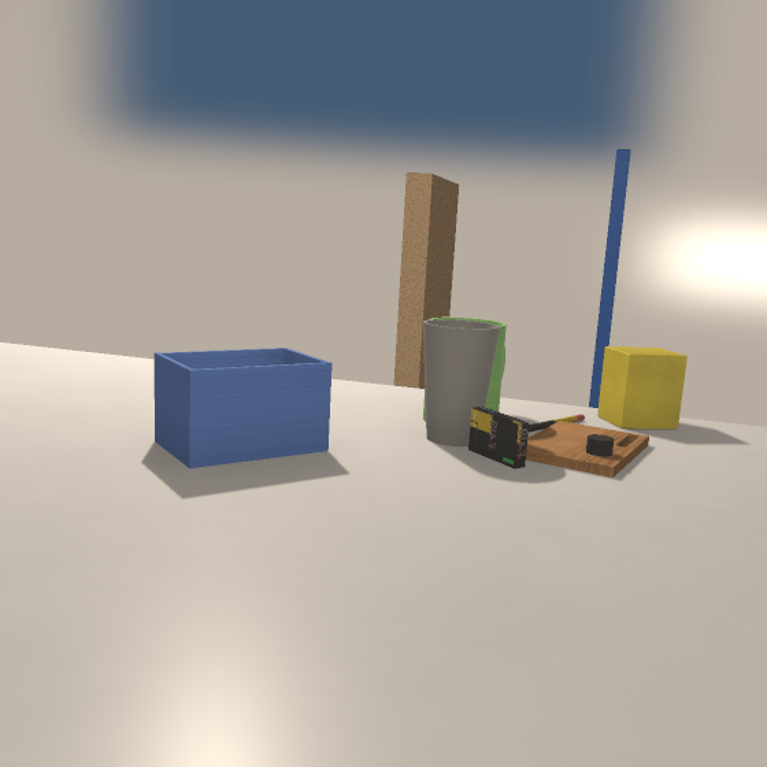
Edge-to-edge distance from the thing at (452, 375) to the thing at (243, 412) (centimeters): 9
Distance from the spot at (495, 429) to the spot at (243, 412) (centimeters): 20
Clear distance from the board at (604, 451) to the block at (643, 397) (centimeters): 5
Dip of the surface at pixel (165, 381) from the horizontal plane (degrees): 90
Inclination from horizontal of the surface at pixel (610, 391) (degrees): 90
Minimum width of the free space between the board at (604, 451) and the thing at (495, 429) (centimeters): 1
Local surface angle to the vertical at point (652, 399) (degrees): 0
